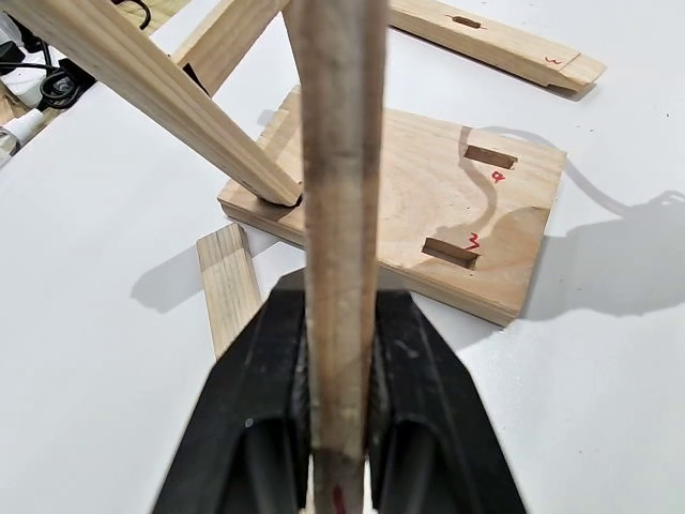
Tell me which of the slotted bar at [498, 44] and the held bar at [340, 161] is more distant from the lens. the slotted bar
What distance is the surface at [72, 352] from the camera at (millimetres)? 252 millimetres
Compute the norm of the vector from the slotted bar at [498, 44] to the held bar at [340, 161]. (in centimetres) 35.9 centimetres
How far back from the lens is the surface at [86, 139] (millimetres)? 343 millimetres
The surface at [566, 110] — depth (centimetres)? 29.0 centimetres
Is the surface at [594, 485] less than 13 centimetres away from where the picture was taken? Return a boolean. false
